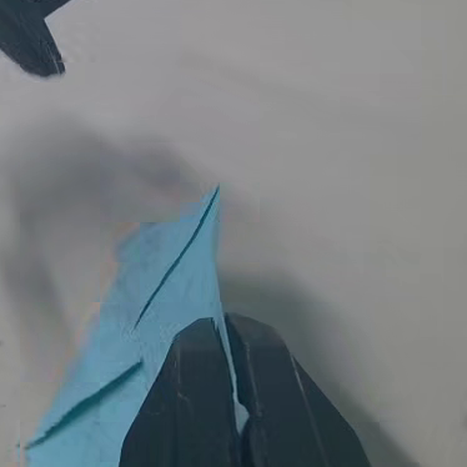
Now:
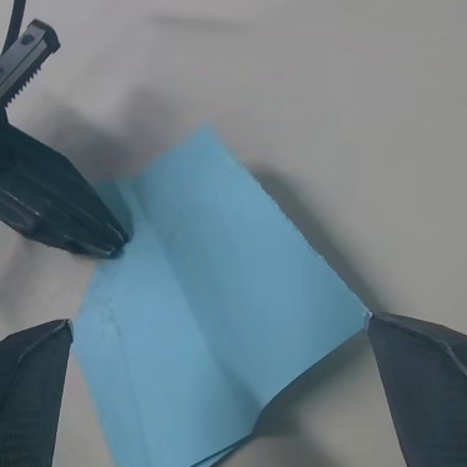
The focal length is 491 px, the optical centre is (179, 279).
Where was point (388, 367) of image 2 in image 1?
on the gripper
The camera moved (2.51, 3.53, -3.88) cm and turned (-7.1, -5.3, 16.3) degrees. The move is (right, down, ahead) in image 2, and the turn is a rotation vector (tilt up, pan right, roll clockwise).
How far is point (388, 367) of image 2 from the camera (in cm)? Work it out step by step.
In image 1: it moves with the camera, so can't triangulate
Depth ≈ 9.3 cm
